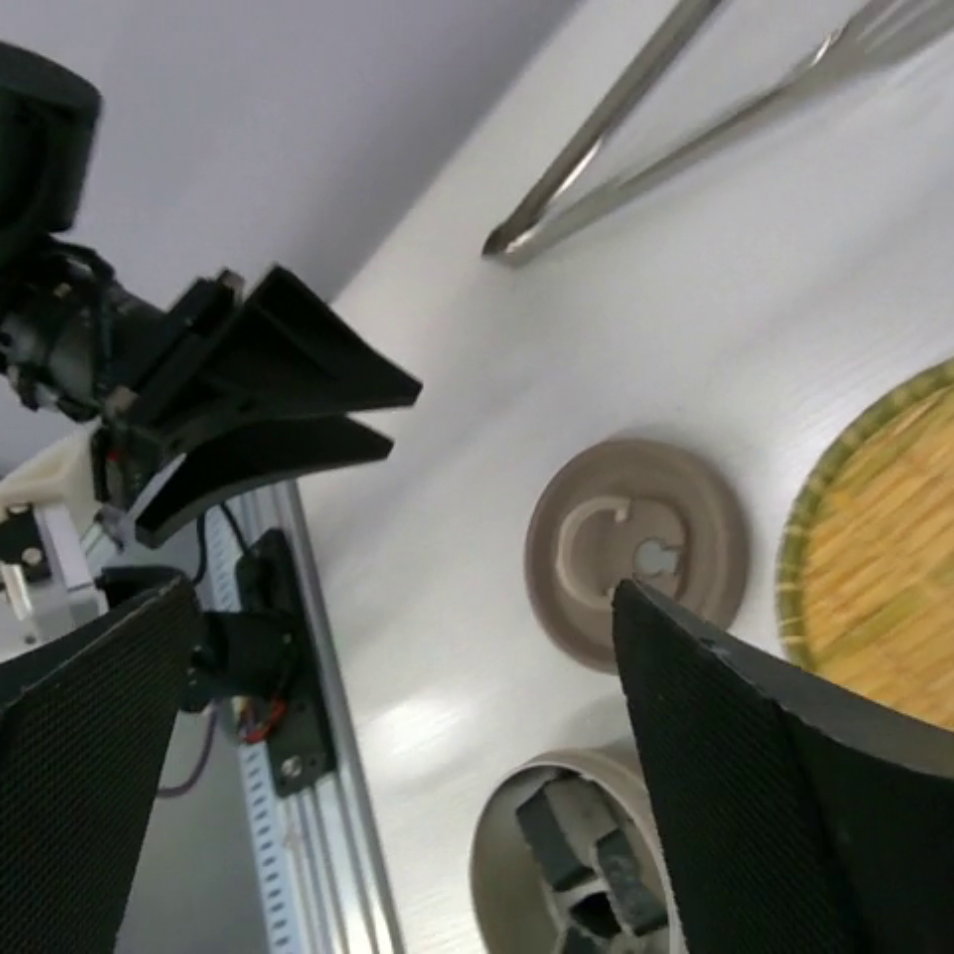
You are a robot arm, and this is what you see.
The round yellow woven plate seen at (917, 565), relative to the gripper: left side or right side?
I'd say right.
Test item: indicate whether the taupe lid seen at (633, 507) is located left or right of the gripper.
Right, as far as I can tell.
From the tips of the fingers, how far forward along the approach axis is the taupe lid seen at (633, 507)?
15.2 centimetres or so.
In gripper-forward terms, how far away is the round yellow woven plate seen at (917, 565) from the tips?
Roughly 8.0 centimetres ahead of the tips.
